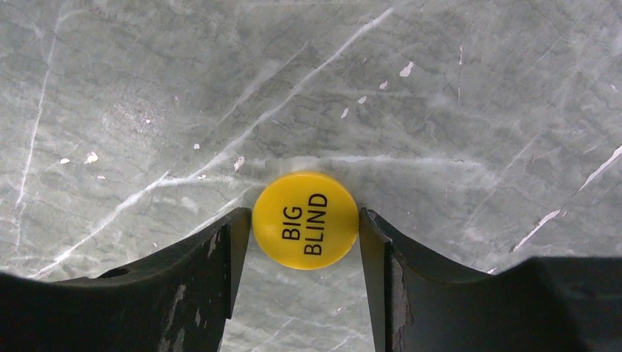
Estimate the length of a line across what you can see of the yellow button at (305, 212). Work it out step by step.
Physical span: about 4.7 cm
Edge pixels: (305, 171), (305, 269)
Span in the image = 269 - 171 = 98 px
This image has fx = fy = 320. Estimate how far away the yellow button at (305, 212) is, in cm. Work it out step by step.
Distance from the camera = focal length * physical span / span in the image = 320 * 4.7 / 98 = 15.3 cm
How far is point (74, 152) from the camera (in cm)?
14.3
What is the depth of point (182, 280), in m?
0.077
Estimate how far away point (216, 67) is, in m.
0.130
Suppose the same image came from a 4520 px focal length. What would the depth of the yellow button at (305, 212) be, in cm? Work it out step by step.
Distance from the camera = focal length * physical span / span in the image = 4520 * 4.7 / 98 = 216.8 cm
